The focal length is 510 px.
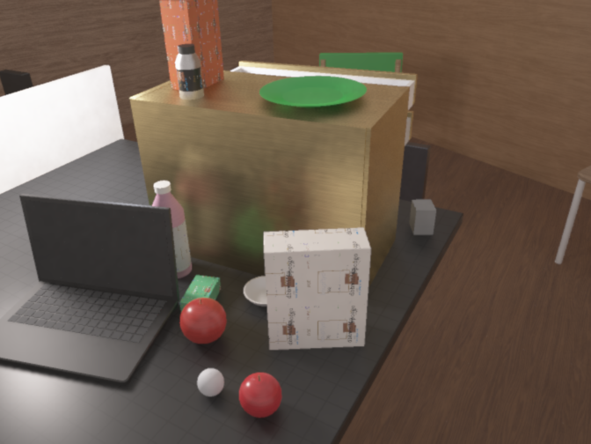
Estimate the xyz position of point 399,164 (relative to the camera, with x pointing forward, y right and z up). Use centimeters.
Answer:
(101.6, 20.3, 11.3)

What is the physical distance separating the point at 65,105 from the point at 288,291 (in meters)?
1.070

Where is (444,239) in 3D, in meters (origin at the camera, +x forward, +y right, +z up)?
(1.131, 0.322, -0.037)

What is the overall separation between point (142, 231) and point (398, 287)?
0.489 meters

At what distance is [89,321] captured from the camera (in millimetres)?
892

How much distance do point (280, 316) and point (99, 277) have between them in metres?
0.381

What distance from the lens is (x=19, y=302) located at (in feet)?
3.081

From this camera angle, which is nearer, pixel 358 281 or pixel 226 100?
pixel 358 281

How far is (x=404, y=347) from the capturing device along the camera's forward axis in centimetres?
202.1

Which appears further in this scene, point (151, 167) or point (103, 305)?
point (151, 167)

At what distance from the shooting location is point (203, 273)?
3.389 ft

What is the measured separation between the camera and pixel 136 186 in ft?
4.548

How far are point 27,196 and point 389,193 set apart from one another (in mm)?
675

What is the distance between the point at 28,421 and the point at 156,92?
60.9 centimetres

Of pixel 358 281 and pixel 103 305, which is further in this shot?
pixel 103 305

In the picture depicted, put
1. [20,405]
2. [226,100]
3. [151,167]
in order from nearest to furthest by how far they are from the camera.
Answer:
[20,405] → [226,100] → [151,167]

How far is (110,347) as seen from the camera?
836 millimetres

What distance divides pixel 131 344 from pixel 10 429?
0.210 m

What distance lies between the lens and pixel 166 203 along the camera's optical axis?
3.111ft

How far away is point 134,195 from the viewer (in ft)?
4.398

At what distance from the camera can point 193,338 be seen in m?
0.830

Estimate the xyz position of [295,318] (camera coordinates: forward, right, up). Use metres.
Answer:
(0.814, -0.001, -0.153)

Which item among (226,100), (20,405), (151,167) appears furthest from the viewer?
(151,167)
